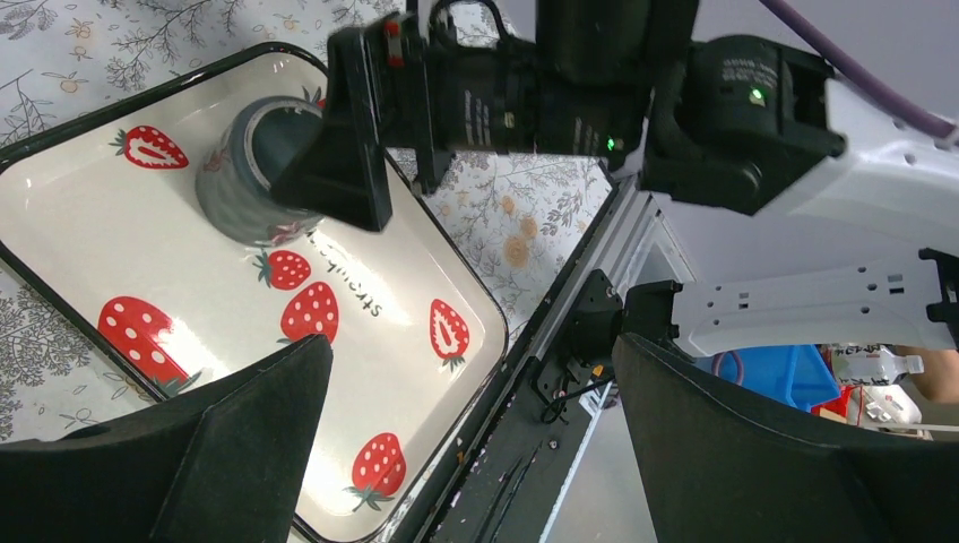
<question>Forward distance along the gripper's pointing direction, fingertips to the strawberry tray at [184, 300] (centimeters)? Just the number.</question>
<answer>12.0</answer>
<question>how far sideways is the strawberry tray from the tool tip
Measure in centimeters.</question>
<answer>left: 20.4</answer>
